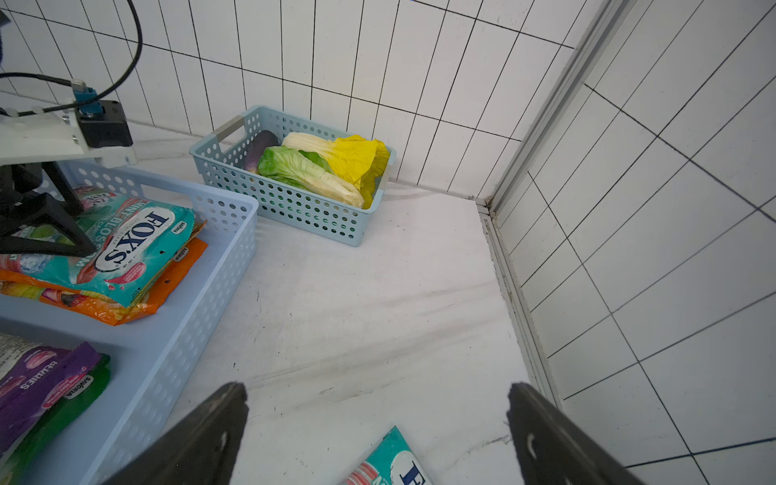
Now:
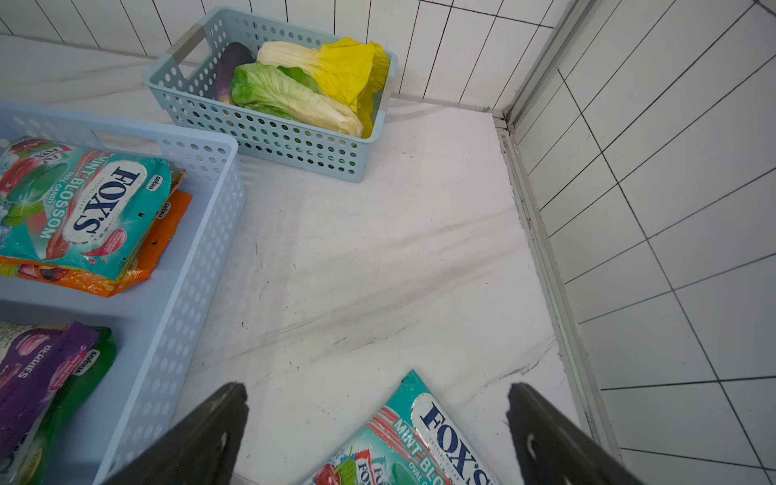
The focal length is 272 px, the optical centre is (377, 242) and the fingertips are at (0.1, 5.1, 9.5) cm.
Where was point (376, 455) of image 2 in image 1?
out of view
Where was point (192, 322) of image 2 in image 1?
[190, 355]
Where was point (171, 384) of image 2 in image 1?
[158, 414]
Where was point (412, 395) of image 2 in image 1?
[393, 452]
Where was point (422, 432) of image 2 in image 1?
out of view
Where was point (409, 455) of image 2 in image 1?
out of view
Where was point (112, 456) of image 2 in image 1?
[93, 474]
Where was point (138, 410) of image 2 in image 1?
[127, 429]
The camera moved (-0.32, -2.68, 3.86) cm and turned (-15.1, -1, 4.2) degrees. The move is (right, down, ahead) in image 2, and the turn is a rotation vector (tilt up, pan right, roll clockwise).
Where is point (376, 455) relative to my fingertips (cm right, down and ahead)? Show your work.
In image 1: out of view, so can't triangulate
Estimated depth ≈ 24.4 cm
Right of the camera ≈ 0.0 cm
Down from the camera ≈ 17.9 cm
From the fingertips = (right, down, depth) - fingertips = (0.0, 17.9, 24.4) - (0.1, 5.1, 9.5) = (-0.1, 12.8, 14.9) cm
Between the fingers? no
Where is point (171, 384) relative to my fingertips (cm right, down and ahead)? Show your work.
In image 1: (158, 414)
Lens distortion: small
Without the rotation = (158, 414) rotated by (15.1, 1, -4.2) degrees = (200, 338)
Parallax in y = 338 - 384 = -46 px
Pixels from centre = 338 - 242 = 96 px
Depth = (focal length * move down - pixels from centre * move ahead) / parallax = (272 * (-2.68) - 96 * 3.86) / (-46) = (-728.96 - 370.56) / (-46) = -1099.52 / (-46) = 23.9 cm
Right of the camera ≈ -18.1 cm
Down from the camera ≈ 11.6 cm
From the fingertips = (right, down, depth) - fingertips = (-18.1, 11.6, 23.9) - (0.1, 5.1, 9.5) = (-18.2, 6.5, 14.4) cm
Between the fingers? no
